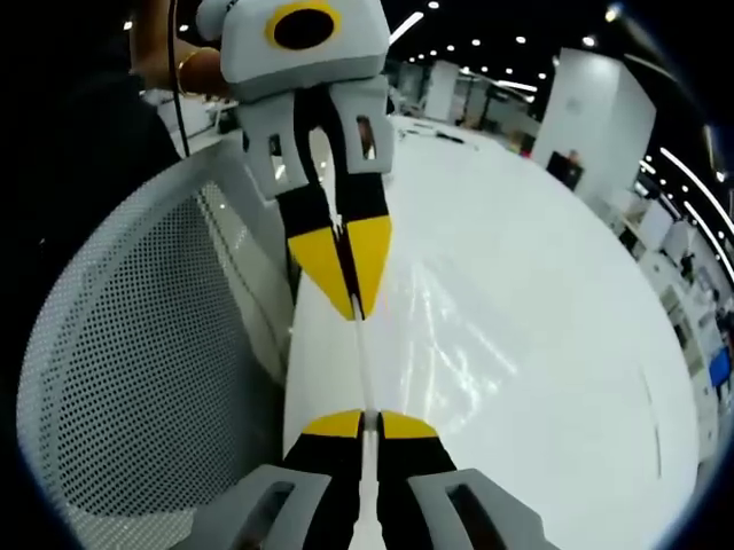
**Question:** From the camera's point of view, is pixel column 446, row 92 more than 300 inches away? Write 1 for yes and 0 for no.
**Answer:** 0

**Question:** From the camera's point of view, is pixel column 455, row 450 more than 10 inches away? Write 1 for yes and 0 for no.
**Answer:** 0

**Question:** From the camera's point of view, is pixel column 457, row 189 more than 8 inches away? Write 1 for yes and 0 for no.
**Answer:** 1

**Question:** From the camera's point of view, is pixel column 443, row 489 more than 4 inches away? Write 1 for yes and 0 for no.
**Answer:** 0

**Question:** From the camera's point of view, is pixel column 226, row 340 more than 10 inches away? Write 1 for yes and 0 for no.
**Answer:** 0

